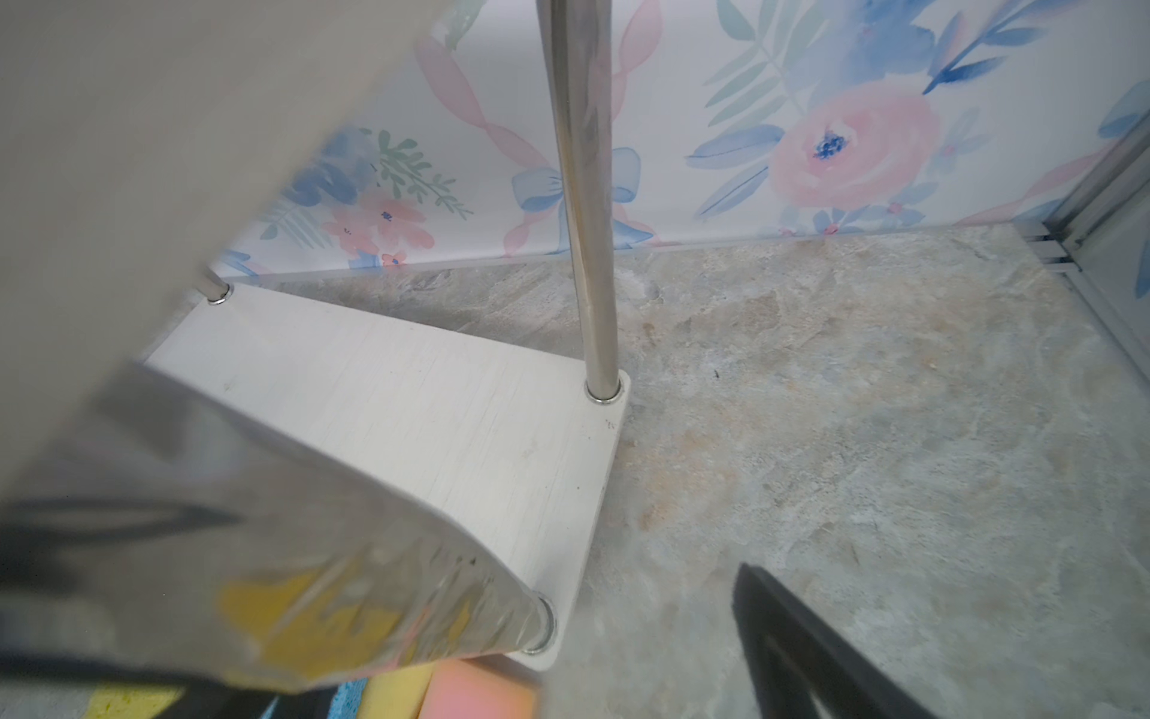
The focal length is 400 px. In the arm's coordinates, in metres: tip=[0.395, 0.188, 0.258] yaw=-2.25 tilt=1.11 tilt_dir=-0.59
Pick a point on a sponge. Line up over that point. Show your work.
Sponge: pixel (469, 692)
Where the gripper would land: (600, 645)
Gap right in the picture ~ -0.086 m
Gap up in the picture ~ -0.024 m
Picture right, in the arm's axes = (cos(yaw), sin(yaw)) = (cos(-2.25), sin(-2.25)) = (-0.628, -0.778)
Picture up, in the arm's axes = (-sin(yaw), cos(yaw)) = (0.778, -0.628)
Move = gap right * picture right + gap up * picture up = -0.086 * (-0.628, -0.778) + (-0.024) * (0.778, -0.628) = (0.035, 0.082) m
New position = tip + move = (0.395, 0.188) + (0.035, 0.082) = (0.430, 0.270) m
Length of the move = sqrt(0.035**2 + 0.082**2) = 0.089 m
Lined up already (within 0.02 m)? 0.089 >= 0.02, so no
